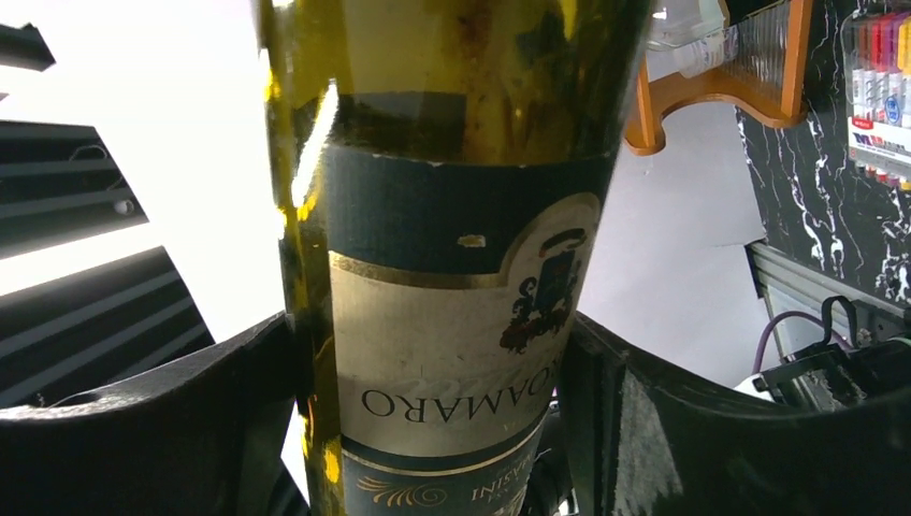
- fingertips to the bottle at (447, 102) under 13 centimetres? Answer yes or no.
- Yes.
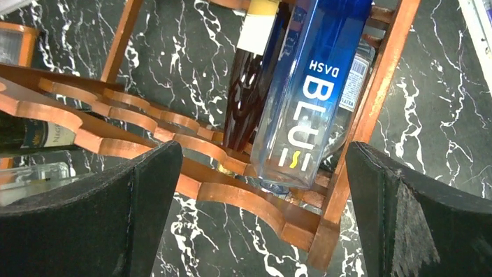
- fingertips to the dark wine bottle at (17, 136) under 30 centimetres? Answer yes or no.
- No.
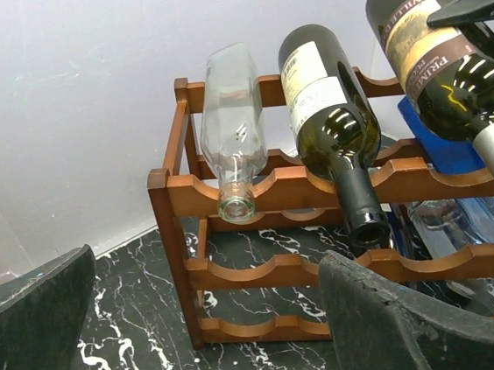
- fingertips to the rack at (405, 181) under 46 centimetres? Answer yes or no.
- Yes.
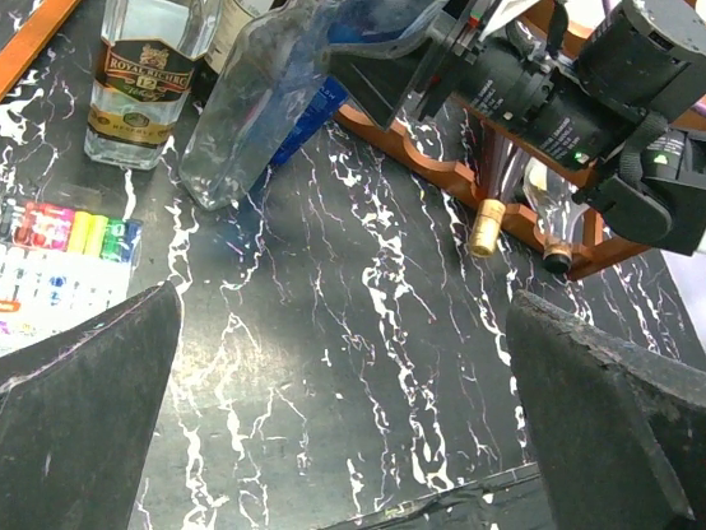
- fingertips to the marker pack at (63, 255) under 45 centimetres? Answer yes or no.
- Yes.
